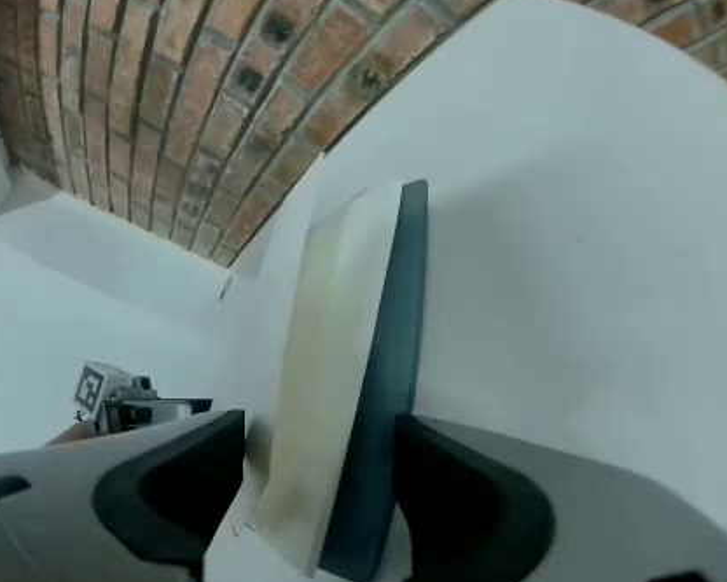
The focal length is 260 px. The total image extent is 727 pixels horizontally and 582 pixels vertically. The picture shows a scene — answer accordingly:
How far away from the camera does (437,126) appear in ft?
0.619

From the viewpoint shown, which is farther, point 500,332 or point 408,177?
point 408,177

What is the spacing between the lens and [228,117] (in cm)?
31.0

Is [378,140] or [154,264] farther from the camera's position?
[154,264]

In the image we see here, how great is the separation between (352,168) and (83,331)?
0.713 metres

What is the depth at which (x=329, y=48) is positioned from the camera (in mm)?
238

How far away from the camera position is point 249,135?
337mm

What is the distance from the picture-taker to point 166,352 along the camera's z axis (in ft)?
1.785

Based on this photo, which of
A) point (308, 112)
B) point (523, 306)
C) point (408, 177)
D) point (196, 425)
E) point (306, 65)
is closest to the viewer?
point (196, 425)

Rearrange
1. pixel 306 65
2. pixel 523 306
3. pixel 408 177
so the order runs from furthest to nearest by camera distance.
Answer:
pixel 306 65 > pixel 408 177 > pixel 523 306

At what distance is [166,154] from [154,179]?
8.5cm

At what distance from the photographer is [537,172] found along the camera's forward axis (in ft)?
0.381

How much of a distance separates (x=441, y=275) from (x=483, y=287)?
1.02 inches

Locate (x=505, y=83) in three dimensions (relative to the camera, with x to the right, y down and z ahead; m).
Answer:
(0.104, -0.141, 0.147)

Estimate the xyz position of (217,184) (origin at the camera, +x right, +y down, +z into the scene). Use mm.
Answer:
(-266, -201, 420)

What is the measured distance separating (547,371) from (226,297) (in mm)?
583

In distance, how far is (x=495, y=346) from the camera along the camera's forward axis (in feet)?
0.347

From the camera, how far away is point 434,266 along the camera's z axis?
0.480ft

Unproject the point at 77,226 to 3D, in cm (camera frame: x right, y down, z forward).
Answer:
(-71.5, -16.8, 42.4)

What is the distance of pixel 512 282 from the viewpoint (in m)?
0.110

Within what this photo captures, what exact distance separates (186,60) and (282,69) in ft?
0.445

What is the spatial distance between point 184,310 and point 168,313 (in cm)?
4.3

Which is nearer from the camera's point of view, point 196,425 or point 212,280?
point 196,425
